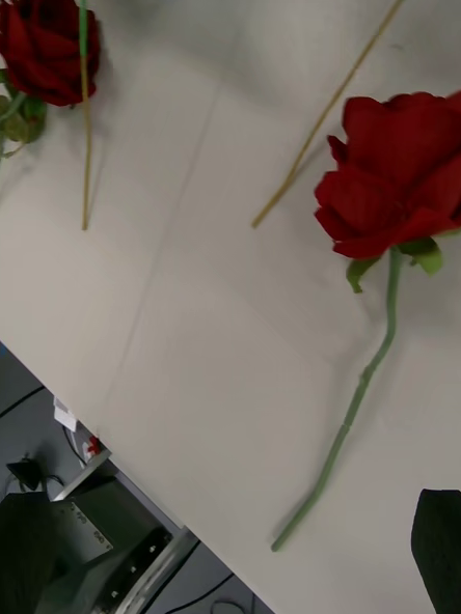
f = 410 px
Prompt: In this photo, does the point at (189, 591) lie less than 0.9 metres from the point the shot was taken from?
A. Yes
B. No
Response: B

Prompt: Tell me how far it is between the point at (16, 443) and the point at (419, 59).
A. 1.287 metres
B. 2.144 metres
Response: B

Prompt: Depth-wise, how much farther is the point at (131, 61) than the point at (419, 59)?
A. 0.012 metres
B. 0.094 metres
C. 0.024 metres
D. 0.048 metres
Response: B

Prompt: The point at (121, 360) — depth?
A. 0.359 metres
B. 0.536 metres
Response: A

